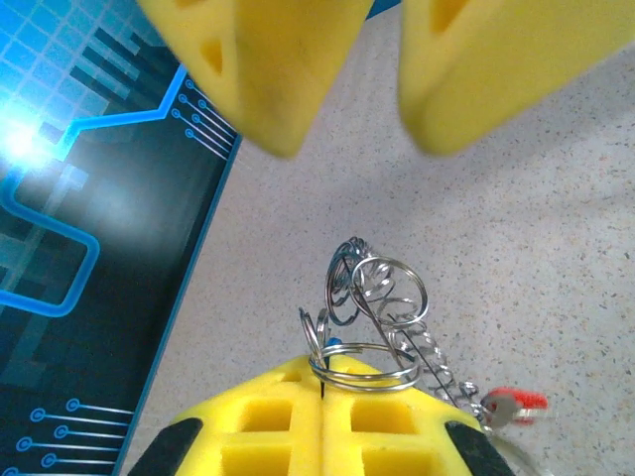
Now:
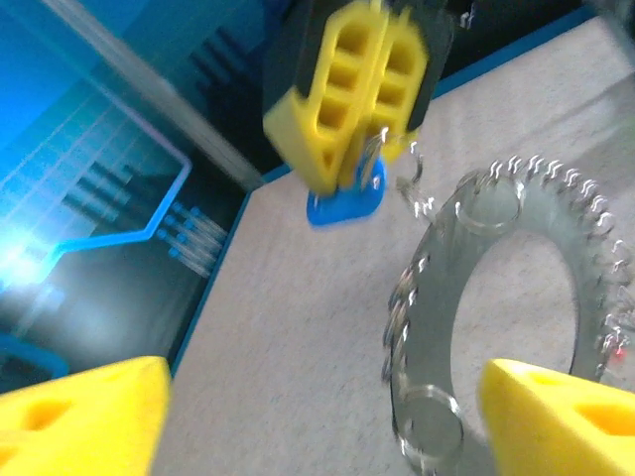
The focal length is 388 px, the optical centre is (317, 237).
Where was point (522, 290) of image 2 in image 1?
[551, 190]
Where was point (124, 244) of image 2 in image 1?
[139, 123]
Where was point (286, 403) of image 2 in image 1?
[307, 283]
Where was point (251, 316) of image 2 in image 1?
[271, 202]
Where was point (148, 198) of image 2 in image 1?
[158, 74]
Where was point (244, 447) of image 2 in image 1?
[269, 318]
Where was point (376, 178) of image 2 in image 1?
moved
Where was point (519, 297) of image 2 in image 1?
[547, 196]
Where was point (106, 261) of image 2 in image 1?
[123, 141]
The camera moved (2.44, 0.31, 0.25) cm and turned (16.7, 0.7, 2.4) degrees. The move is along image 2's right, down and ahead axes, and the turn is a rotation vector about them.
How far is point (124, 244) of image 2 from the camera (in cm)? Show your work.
In image 1: (139, 123)
Lens distortion: small
Corrected for the turn = (139, 123) rotated by (-16.7, -0.7, -2.4) degrees = (138, 246)
Shift in x = 138 - 124 = 14 px
Pixels from centre = 138 - 317 = -179 px
Depth = (focal length * move right - pixels from centre * move ahead) / shift = (388 * 2.44 - (-179) * 0.25) / 14 = (946.72 - (-44.75)) / 14 = 991.47 / 14 = 70.8 cm
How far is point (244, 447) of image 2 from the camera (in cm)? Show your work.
In image 1: (269, 318)
Lens distortion: small
Corrected for the turn = (269, 318) rotated by (-16.7, -0.7, -2.4) degrees = (265, 450)
Shift in x = 265 - 244 = 21 px
Pixels from centre = 265 - 317 = -52 px
Depth = (focal length * move right - pixels from centre * move ahead) / shift = (388 * 2.44 - (-52) * 0.25) / 21 = (946.72 - (-13)) / 21 = 959.72 / 21 = 45.7 cm
